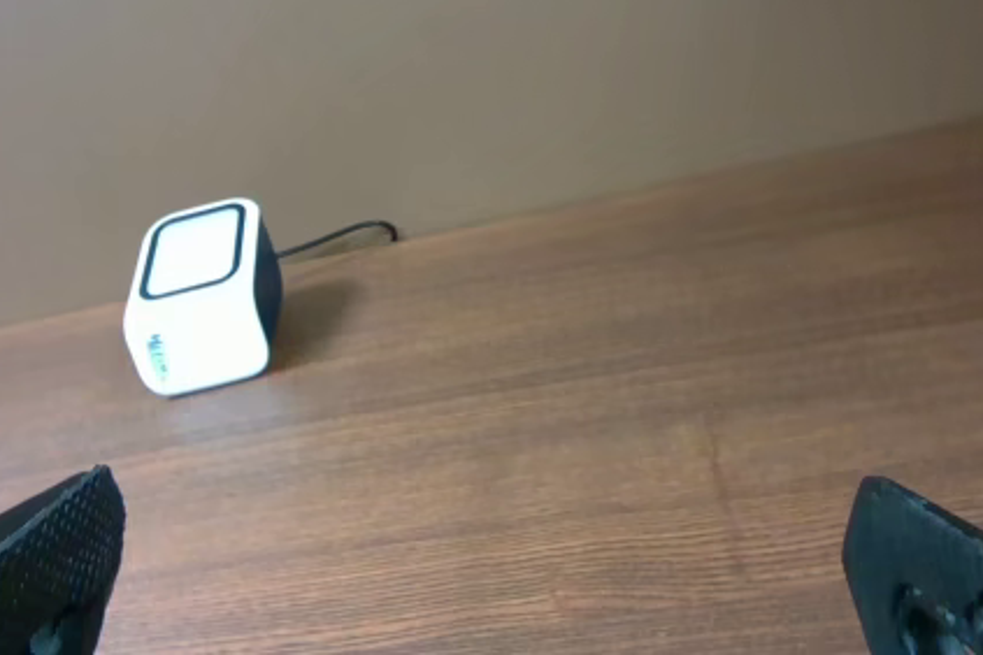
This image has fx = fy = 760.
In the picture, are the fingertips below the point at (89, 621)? no
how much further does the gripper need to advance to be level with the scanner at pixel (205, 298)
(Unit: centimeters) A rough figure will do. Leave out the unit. 35
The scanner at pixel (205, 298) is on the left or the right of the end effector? left
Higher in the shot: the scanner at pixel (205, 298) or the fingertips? the scanner at pixel (205, 298)
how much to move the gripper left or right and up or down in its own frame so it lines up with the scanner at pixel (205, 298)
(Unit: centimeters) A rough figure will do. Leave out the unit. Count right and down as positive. (-18, 17)
